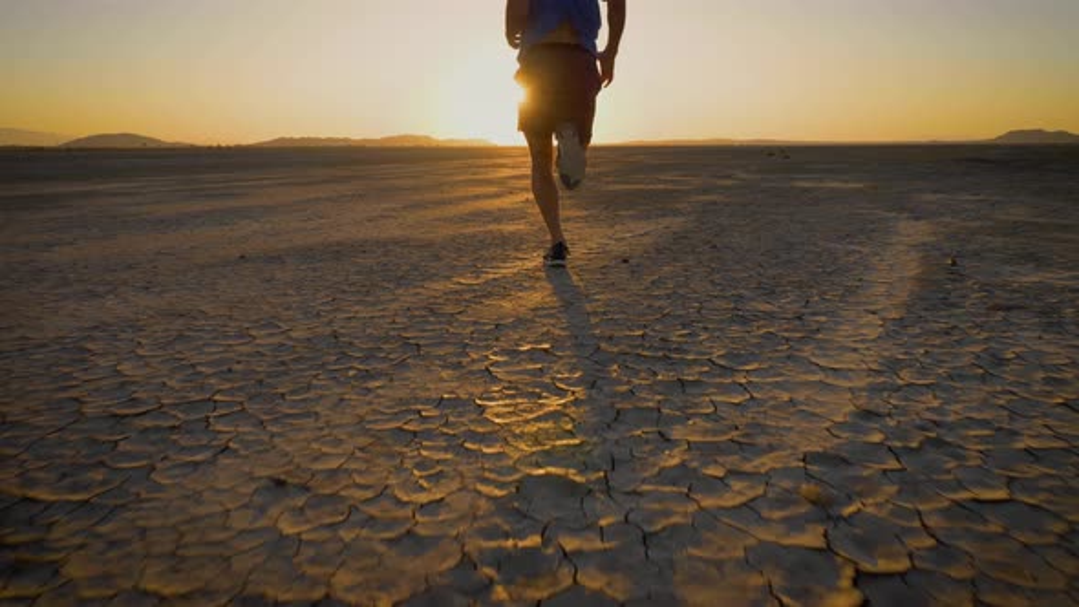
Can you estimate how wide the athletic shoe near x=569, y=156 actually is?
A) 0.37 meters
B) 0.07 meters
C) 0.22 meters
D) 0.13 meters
D
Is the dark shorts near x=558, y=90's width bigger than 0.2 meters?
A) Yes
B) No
A
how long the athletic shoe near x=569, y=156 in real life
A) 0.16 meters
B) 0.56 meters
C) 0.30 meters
C
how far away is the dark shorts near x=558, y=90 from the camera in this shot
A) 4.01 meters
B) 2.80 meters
B
